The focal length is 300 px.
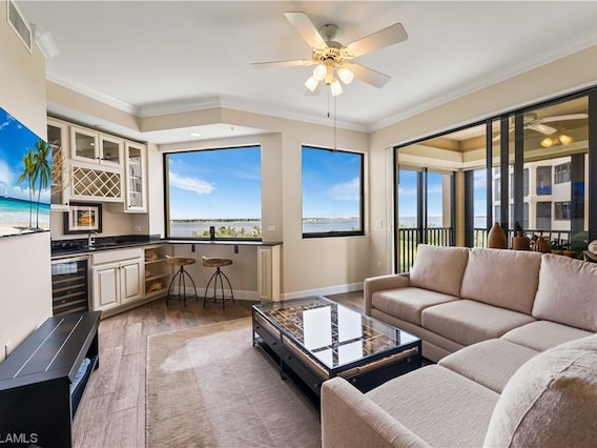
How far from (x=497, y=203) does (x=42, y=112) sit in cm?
464

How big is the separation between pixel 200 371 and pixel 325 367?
4.17 feet

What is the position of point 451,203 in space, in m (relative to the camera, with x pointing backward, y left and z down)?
(-4.64, -2.39, -0.32)

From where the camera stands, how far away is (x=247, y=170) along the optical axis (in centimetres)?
487

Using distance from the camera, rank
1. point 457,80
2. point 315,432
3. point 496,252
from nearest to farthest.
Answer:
point 315,432
point 496,252
point 457,80

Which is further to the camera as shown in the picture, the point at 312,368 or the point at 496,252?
the point at 496,252

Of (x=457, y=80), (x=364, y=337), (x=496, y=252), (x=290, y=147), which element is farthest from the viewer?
(x=290, y=147)

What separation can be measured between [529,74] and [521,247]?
1.74 meters

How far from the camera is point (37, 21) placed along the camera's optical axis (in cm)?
236

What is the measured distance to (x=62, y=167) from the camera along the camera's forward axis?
3.63 metres

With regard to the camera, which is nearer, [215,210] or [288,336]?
[288,336]

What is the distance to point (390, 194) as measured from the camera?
15.8 ft

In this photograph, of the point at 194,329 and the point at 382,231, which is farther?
the point at 382,231

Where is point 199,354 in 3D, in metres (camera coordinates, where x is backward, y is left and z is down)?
(-2.78, 0.91, 1.20)

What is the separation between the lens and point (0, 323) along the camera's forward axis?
6.14ft

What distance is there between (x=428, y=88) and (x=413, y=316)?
268 centimetres

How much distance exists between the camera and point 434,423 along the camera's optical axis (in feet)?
3.85

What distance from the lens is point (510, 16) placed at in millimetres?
2290

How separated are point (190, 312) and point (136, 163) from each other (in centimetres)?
241

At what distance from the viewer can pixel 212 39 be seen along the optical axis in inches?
103

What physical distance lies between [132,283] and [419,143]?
15.1 feet

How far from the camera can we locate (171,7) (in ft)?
7.27

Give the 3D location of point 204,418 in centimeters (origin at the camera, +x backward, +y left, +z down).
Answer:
(-191, 59, 123)
